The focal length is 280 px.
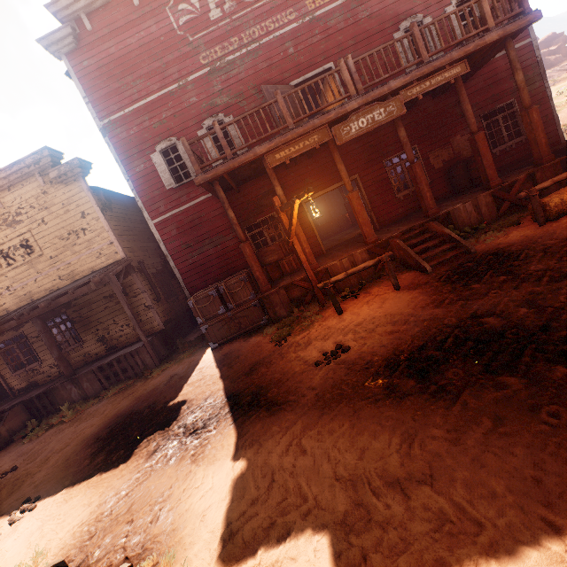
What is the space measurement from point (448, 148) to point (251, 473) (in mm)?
12653

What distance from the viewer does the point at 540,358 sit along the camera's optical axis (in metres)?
3.01

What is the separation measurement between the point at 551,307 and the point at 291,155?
21.7 ft

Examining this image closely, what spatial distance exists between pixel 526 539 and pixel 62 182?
47.7 feet

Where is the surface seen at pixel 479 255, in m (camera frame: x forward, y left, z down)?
(6.61, -4.57, -0.65)

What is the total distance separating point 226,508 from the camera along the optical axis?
298cm

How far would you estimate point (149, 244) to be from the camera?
13.8 m

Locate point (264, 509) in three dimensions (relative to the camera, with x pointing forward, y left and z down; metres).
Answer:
(2.76, 0.19, 2.20)

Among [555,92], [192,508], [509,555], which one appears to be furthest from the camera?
[555,92]

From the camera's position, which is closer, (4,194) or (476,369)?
(476,369)

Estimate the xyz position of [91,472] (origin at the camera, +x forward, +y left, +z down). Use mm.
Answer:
(5027, 3401, 3354)

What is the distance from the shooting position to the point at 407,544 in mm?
1993

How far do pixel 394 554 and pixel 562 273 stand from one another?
4.75 m

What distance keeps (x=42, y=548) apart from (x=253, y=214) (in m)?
9.97

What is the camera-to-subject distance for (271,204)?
11.2 meters

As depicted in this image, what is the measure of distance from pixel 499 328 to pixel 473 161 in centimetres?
866

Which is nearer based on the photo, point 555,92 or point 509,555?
point 509,555

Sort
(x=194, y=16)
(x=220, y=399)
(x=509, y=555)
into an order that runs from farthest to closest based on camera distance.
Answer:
(x=194, y=16) → (x=220, y=399) → (x=509, y=555)

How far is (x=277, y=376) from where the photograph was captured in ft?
17.4

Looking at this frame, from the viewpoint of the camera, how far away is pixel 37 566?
3379 mm

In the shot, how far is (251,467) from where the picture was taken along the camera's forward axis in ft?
11.0

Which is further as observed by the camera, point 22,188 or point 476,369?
point 22,188

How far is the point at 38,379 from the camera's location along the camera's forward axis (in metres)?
12.0
